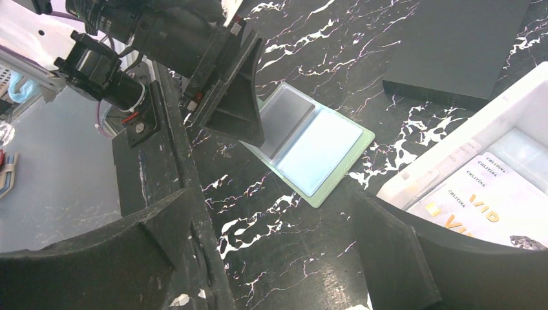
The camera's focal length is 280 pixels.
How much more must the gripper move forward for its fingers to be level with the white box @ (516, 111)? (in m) approximately 0.08 metres
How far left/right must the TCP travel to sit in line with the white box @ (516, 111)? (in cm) right: 19 centimetres
